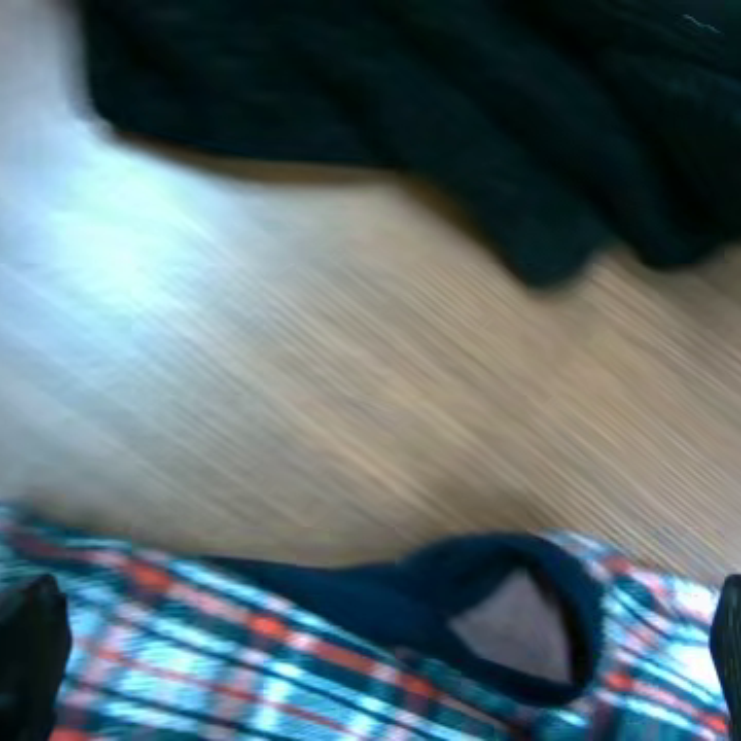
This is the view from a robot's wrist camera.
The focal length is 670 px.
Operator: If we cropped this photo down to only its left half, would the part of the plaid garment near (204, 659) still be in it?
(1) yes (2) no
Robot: 1
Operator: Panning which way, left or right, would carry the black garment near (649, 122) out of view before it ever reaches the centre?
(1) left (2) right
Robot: 1
